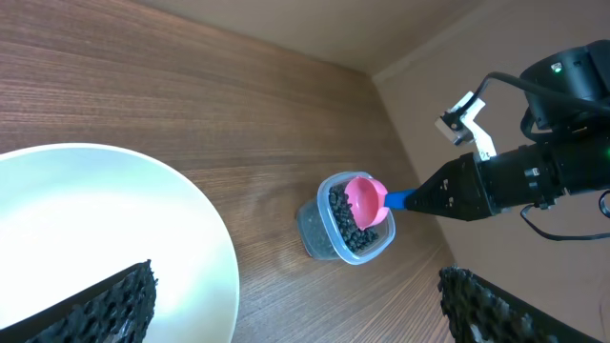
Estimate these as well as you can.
Query: Of pixel column 114, row 174 and pixel column 315, row 56, is the latter farther from the camera?
[a] No [b] Yes
Result: b
Query: How far off is pixel column 78, row 191 from whoever took this picture?
[a] 39.3 centimetres [b] 20.4 centimetres [c] 10.5 centimetres
Result: b
Query: What's the depth of pixel column 273, row 234 in this frame?
[a] 39.6 centimetres [b] 356.1 centimetres [c] 171.2 centimetres [d] 82.3 centimetres
Result: a
Query: What is the true 3D distance from pixel column 114, row 174 to pixel column 273, row 234?
[a] 80.9 centimetres [b] 52.7 centimetres [c] 34.3 centimetres [d] 22.4 centimetres
Result: d
Query: Of pixel column 577, row 278 and pixel column 147, row 21, which lies nearer to the camera?
[a] pixel column 147, row 21 [b] pixel column 577, row 278
Result: a
Query: what is distance of pixel column 84, row 275 to the camera
[a] 22.9 centimetres [b] 13.9 centimetres
Result: a
